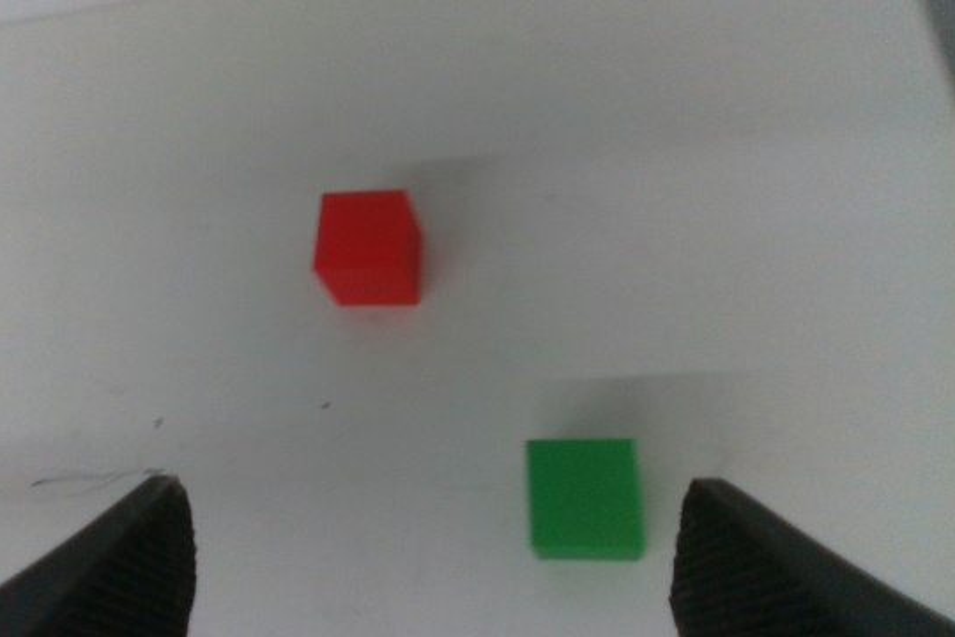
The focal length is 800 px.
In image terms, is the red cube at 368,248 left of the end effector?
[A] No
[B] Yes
B
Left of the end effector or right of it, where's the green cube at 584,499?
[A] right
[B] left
A
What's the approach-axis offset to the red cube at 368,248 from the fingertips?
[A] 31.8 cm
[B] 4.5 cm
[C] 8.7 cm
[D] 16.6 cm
A
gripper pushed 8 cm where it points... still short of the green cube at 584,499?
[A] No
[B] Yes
B
